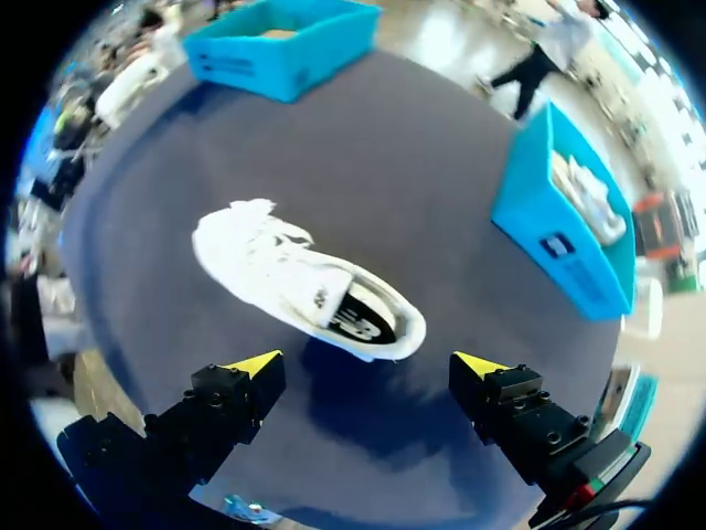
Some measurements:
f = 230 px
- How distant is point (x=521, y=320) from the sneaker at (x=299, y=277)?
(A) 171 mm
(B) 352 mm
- (B) 352 mm
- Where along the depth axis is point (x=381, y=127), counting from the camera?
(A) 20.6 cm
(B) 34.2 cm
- (B) 34.2 cm
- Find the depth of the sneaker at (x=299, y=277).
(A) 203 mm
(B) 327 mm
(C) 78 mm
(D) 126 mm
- (A) 203 mm
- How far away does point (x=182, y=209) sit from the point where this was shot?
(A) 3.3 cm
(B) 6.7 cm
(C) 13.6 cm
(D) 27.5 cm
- (D) 27.5 cm
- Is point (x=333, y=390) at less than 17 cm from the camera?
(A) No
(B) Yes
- (A) No
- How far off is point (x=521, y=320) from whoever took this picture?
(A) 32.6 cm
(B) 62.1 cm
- (A) 32.6 cm
